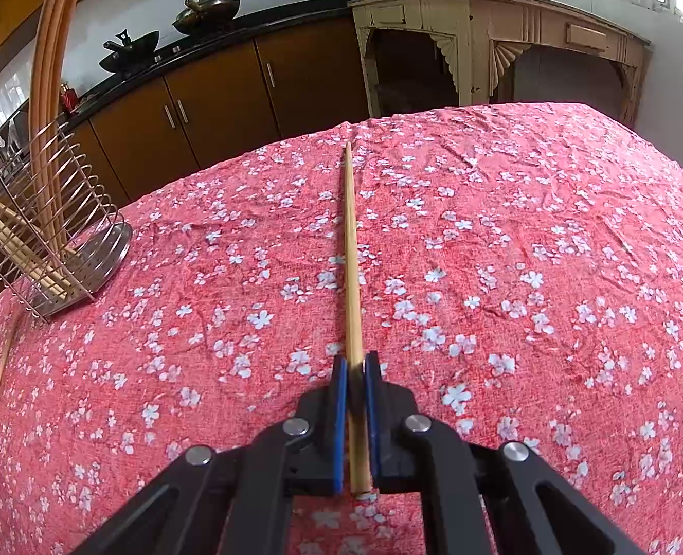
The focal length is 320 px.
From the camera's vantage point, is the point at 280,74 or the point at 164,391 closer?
the point at 164,391

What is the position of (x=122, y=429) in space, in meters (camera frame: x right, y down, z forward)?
(-0.109, 0.073, 0.115)

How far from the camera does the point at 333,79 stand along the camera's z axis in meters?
1.076

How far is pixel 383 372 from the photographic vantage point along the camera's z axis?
120 millimetres

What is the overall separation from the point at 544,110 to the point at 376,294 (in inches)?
14.11

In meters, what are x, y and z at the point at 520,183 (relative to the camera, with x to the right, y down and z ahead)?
(0.127, -0.069, 0.194)

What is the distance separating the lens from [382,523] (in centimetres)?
8.1

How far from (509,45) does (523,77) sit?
0.929 m

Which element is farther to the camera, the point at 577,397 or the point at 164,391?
the point at 164,391

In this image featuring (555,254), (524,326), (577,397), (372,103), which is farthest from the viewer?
(372,103)

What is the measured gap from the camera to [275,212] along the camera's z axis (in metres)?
0.206

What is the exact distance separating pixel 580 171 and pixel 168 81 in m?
1.246

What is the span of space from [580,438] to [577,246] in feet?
0.366

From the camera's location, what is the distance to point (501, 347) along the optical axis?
117 mm

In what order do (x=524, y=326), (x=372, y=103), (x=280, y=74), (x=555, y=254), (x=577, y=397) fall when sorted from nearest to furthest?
(x=577, y=397)
(x=524, y=326)
(x=555, y=254)
(x=280, y=74)
(x=372, y=103)

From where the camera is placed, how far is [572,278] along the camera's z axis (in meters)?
0.132

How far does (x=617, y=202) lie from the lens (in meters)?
0.168

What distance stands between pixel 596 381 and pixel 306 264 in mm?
153

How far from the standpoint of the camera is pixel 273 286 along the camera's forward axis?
0.526 ft

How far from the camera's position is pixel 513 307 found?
128 millimetres

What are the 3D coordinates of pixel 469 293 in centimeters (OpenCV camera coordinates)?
(5.9, 0.7, 13.8)

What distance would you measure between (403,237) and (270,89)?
1.153 meters
